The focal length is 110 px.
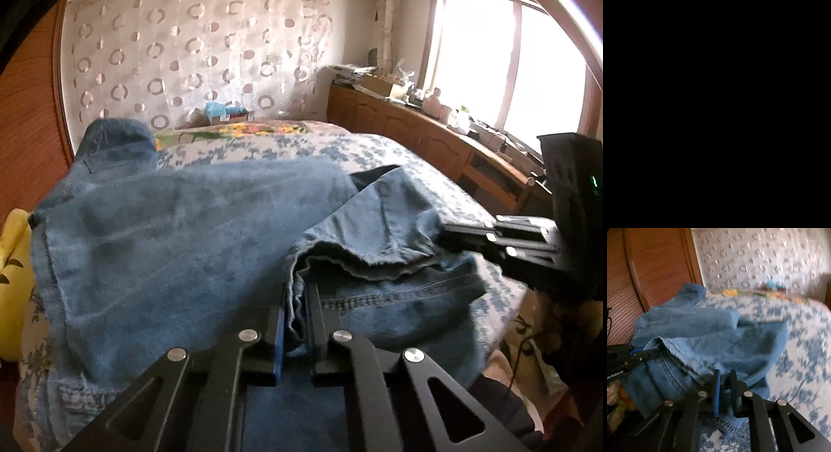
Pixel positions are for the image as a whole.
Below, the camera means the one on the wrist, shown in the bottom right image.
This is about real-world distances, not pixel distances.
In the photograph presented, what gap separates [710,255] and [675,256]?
3.801 feet

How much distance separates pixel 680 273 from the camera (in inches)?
36.67

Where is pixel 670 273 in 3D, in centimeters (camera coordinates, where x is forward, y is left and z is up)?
(81.7, 45.0, 61.8)

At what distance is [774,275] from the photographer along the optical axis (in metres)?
1.493

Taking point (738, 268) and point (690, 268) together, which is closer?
point (690, 268)

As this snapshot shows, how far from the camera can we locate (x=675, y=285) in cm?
91.8

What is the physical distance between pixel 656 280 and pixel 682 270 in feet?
1.154

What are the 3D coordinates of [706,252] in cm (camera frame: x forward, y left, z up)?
(161.2, 25.9, 166.1)

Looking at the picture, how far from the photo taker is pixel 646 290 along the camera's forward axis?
0.647m

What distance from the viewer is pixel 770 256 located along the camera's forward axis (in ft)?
4.212

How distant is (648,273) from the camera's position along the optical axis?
0.615 metres

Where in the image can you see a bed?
(814, 348)

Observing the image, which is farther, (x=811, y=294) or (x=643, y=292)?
(x=811, y=294)

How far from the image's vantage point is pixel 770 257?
1300 mm

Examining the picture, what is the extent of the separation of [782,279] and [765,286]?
35.5 cm

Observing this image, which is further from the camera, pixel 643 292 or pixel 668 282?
pixel 668 282

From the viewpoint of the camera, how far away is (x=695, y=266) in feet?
3.559

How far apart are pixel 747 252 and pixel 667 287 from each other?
4.825 ft
